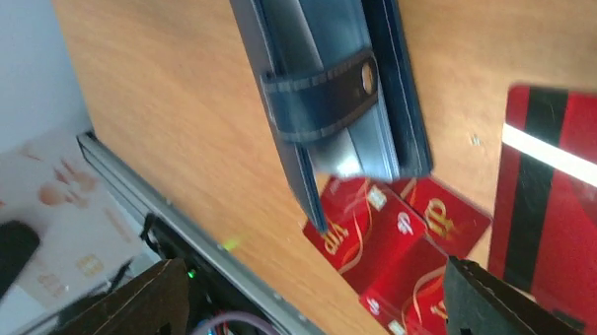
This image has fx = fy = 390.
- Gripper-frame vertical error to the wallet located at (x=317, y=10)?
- 52 millimetres up
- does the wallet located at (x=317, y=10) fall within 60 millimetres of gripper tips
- No
